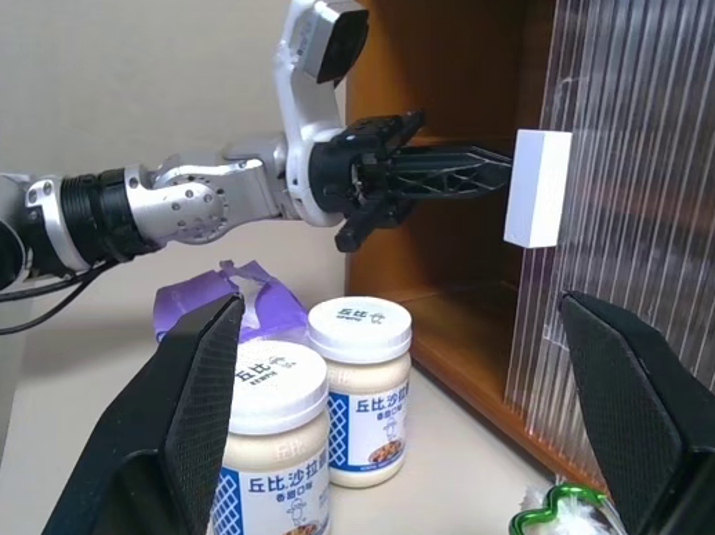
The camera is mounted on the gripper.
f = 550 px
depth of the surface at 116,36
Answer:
Around 0.826 m.
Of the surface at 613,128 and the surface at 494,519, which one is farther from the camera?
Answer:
That would be the surface at 494,519.
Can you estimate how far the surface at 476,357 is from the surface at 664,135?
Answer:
Estimated: 0.192 m.
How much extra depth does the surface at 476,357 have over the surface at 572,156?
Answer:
My estimate is 0.116 m.
